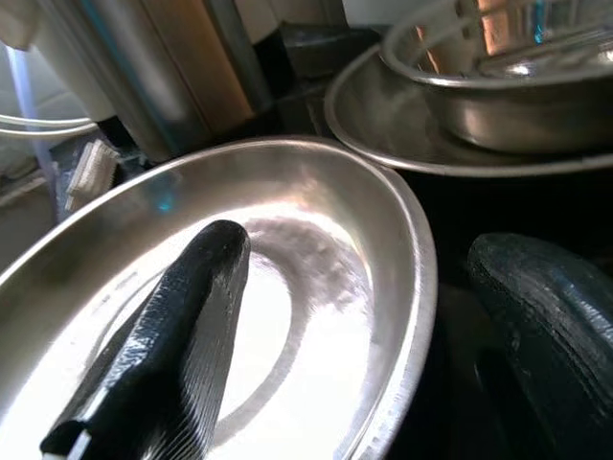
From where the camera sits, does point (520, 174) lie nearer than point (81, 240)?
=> yes
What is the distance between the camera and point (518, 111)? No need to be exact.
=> Maybe 14 cm.
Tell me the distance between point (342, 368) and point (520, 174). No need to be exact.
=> approx 8 cm
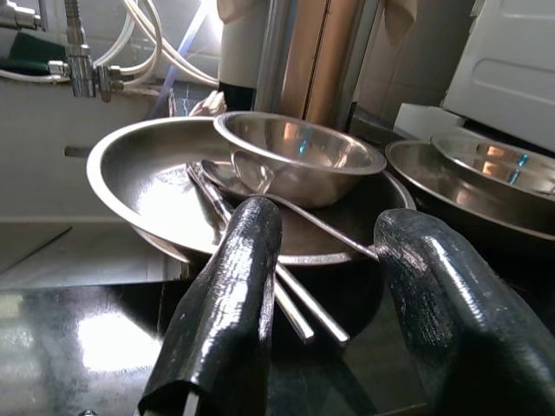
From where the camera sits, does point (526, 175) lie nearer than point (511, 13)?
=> yes
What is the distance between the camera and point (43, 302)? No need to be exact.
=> Maybe 14 cm.
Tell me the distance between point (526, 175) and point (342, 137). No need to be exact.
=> approx 17 cm
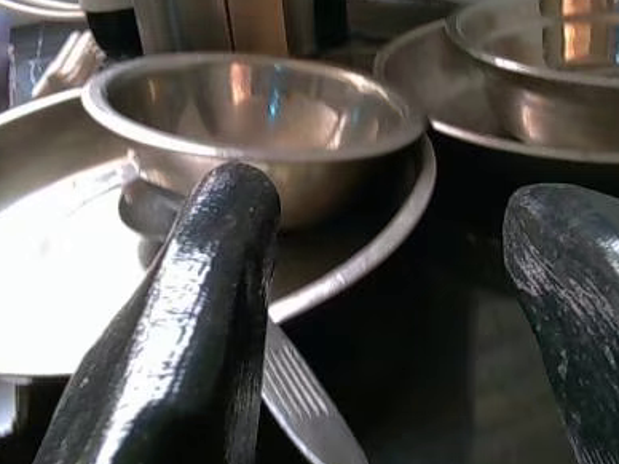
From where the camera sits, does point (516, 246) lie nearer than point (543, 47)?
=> yes
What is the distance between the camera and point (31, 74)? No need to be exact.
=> Maybe 43 cm.
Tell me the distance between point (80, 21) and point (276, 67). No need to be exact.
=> approx 28 cm
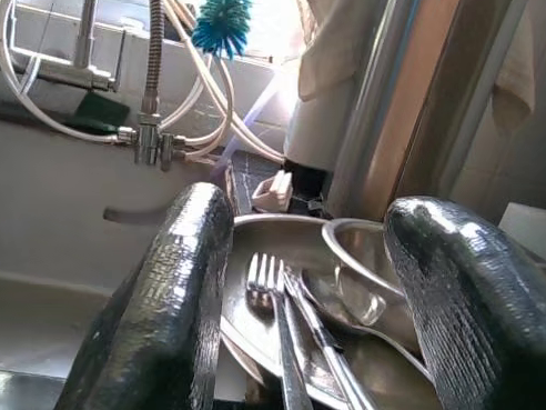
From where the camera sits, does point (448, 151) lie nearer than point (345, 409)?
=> no
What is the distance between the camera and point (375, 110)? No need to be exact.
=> Maybe 40 cm.
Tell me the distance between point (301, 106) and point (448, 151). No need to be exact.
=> approx 17 cm
